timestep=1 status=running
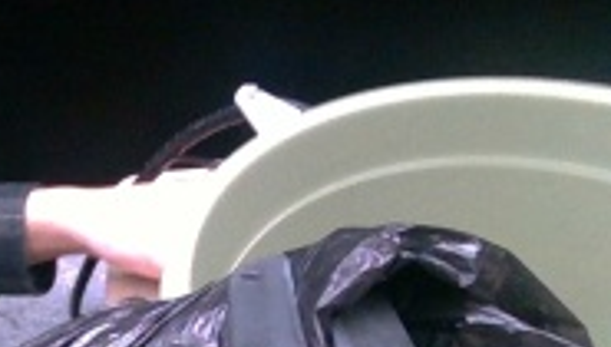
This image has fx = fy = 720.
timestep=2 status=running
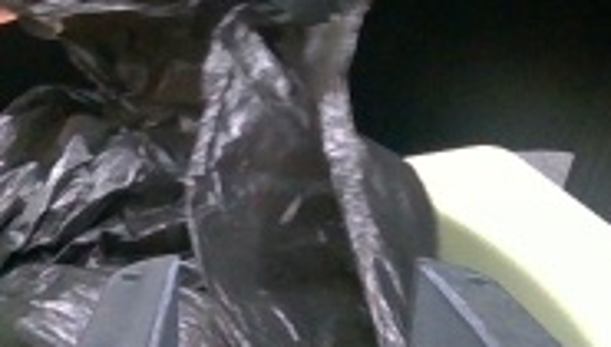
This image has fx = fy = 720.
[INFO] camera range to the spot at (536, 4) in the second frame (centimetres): 148
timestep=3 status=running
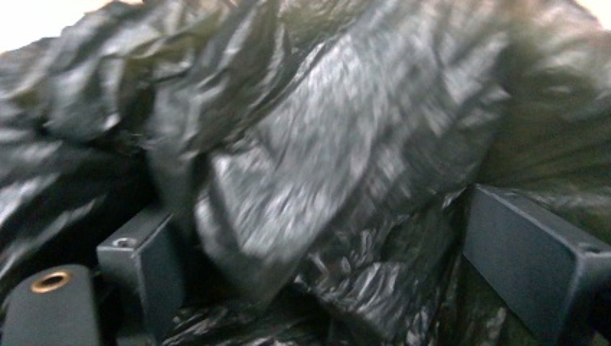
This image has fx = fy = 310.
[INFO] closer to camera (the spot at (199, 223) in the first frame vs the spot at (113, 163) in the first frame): spot at (199, 223) in the first frame
